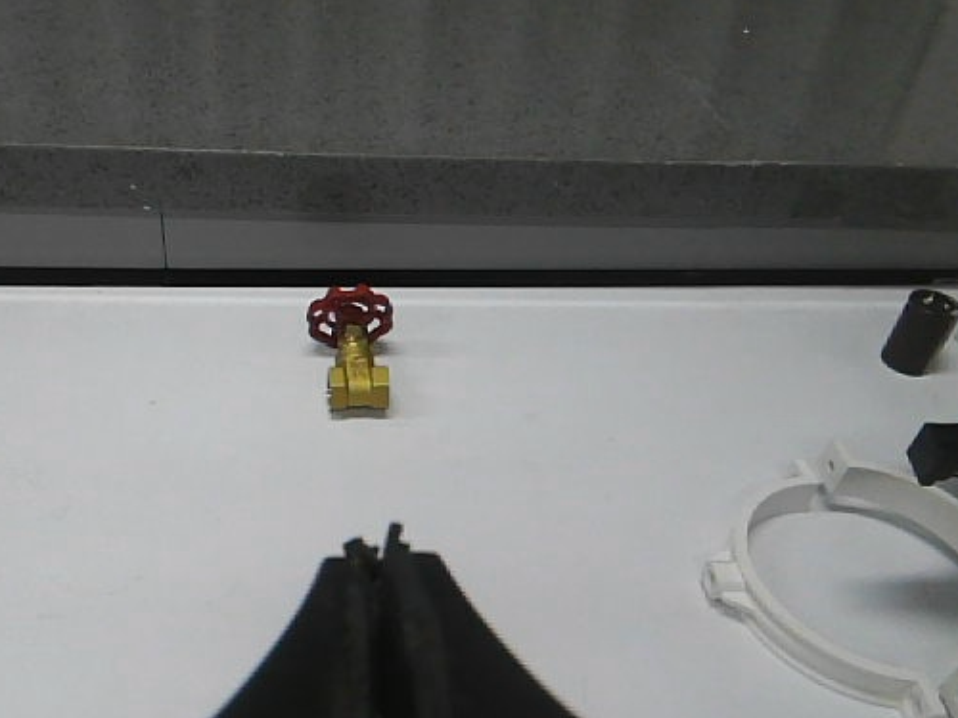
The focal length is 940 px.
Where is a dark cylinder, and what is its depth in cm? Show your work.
Location: (924, 324)
Edge pixels: (900, 372), (941, 293)
Apparent size = √((941 − 900)² + (372 − 293)²) = 89 px
Physical size ≈ 5.3 cm
Distance = focal length × physical size / apparent size = 940 × 5.3 / 89 = 56.0 cm
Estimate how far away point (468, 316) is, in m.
0.613
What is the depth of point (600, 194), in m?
0.602
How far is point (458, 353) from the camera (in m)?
0.582
